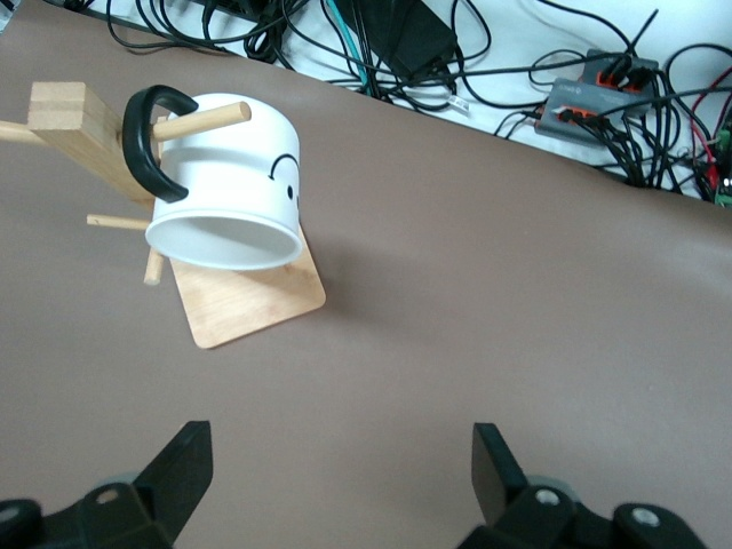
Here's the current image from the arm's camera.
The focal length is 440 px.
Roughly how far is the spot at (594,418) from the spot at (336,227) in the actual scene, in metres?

Around 0.377 metres

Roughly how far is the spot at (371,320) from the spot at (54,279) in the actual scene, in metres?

Around 0.388 metres

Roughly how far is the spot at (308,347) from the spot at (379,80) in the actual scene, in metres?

Around 0.358 metres

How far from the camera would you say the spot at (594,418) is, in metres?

Around 0.508 metres

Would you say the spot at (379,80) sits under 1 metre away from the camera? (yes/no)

Yes

